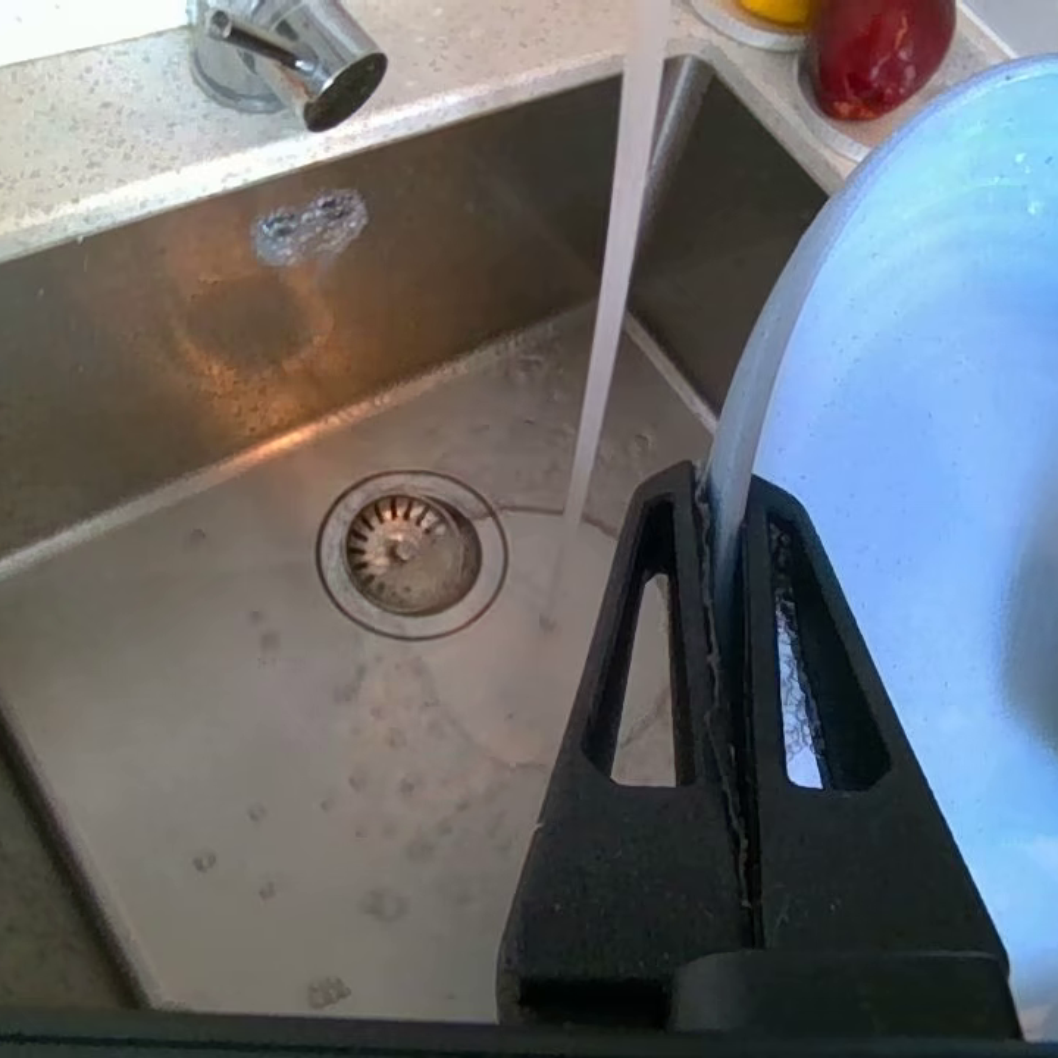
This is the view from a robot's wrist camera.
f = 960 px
Prompt: Tell me if the drain near (410, 541) is wider than 15 centimetres. (Y/N)
Response: N

Prompt: What's the depth to the drain near (410, 541)? (Unit: centimeters) A rough figure will do.
Response: 57 centimetres

